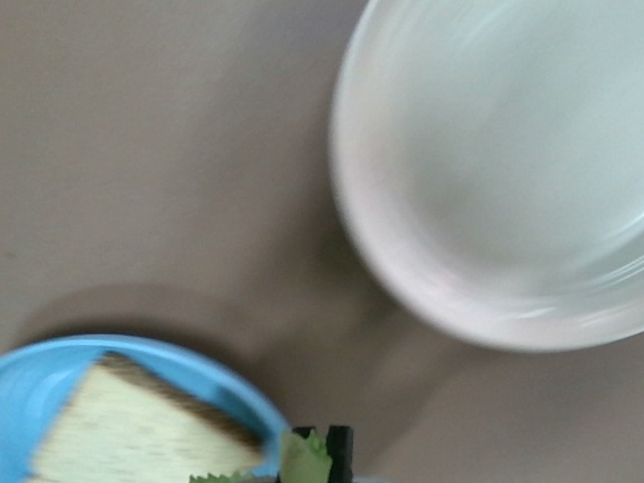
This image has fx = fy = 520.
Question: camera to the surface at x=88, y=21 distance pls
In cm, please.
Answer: 21.7 cm

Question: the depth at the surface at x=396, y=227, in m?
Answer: 0.230 m

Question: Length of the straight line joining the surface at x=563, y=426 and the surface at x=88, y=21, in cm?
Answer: 31.4 cm

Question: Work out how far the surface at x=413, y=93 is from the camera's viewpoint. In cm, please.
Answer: 21.2 cm

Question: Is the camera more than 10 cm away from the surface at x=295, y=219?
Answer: Yep

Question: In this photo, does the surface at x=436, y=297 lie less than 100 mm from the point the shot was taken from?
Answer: Nope

